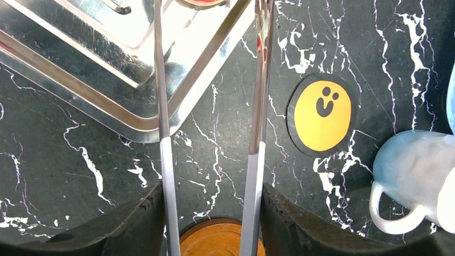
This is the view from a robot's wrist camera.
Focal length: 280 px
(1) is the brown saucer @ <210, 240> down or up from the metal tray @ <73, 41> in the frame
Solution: down
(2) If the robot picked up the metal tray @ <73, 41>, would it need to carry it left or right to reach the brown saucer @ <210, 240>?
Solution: right
